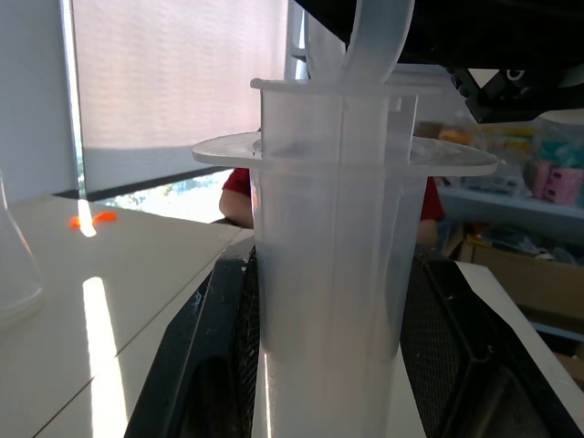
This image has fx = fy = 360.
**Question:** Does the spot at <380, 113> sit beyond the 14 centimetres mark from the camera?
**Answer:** No

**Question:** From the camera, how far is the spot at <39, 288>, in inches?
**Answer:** Around 15.0 inches

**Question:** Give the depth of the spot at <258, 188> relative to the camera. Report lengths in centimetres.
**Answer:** Around 7.9 centimetres

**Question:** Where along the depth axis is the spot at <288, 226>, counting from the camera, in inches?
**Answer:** Around 3.0 inches

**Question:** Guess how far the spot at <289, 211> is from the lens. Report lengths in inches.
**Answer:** Around 3.0 inches

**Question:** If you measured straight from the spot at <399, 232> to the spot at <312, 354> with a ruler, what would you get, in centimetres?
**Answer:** Around 3.7 centimetres

